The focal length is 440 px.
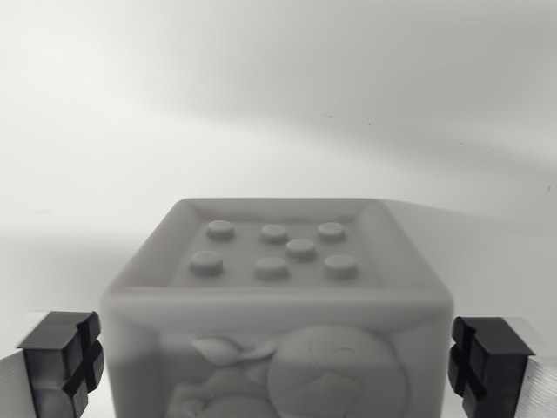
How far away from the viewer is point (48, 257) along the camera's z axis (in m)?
0.121

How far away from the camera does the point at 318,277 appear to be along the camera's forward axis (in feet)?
0.256

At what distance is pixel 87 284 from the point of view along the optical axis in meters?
0.123

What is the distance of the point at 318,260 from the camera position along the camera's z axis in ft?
0.279

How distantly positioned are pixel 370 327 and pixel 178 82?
0.242ft

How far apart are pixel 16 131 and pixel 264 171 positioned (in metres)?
0.063

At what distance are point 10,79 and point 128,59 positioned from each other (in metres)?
0.030

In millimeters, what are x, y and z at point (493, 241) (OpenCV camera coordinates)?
(56, 8, 119)

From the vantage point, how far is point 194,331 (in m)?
0.070

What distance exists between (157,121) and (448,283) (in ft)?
0.293

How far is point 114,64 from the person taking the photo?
0.350ft

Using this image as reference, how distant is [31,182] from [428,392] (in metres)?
0.105

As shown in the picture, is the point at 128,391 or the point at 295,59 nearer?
the point at 128,391

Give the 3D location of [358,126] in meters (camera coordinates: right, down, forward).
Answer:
(0.018, -0.021, 0.111)

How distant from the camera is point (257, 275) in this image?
7.8 centimetres

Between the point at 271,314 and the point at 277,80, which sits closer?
the point at 271,314

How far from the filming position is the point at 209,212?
0.362 feet

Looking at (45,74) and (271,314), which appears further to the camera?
(45,74)

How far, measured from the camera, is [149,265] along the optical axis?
0.258 feet

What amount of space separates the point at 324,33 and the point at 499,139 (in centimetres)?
5.1

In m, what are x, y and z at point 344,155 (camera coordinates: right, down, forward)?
(0.015, -0.014, 0.113)
